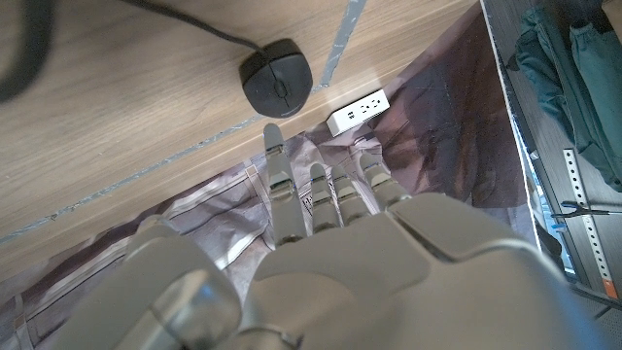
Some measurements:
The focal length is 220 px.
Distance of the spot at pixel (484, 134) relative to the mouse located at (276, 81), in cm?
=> 57.9 centimeters
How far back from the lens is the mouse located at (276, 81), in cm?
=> 16.6 centimeters
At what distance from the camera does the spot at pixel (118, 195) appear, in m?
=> 0.315 meters
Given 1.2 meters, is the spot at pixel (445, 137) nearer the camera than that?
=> yes
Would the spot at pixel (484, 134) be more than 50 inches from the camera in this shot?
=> no
